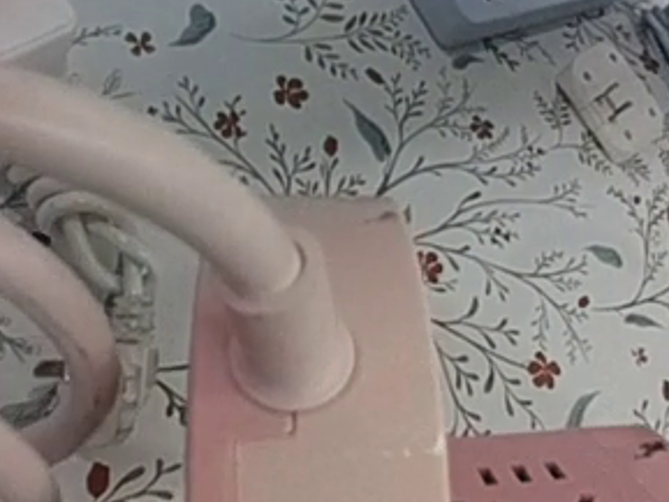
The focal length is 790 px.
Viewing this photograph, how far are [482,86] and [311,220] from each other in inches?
12.53

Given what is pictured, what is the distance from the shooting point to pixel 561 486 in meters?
0.121

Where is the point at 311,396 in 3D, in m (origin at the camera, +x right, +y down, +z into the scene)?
(-0.002, 0.015, 0.081)

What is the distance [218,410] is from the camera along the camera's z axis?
0.082 metres

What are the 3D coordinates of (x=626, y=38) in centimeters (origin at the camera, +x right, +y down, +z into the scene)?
(19.4, -13.6, 48.3)

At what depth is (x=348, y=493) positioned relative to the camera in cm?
7.9

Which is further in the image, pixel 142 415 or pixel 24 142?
pixel 142 415

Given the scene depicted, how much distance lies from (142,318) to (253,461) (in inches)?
7.16

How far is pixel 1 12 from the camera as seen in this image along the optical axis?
0.816ft

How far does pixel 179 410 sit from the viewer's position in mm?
266

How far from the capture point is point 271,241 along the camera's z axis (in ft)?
0.219

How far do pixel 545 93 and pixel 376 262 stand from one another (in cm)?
35.4

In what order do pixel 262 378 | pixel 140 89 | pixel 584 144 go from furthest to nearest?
pixel 584 144
pixel 140 89
pixel 262 378

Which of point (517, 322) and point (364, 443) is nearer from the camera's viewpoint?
point (364, 443)

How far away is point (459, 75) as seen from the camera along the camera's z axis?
390mm

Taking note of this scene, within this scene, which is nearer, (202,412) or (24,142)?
(24,142)

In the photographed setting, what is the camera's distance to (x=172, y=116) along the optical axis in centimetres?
30.4

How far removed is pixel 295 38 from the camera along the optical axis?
0.348 meters

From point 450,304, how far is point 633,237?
0.139 metres

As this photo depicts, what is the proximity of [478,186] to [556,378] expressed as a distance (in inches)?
3.84

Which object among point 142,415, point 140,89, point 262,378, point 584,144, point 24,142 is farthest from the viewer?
point 584,144

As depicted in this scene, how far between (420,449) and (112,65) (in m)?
0.256

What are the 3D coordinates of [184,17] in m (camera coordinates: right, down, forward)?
(-0.065, -0.099, 0.323)
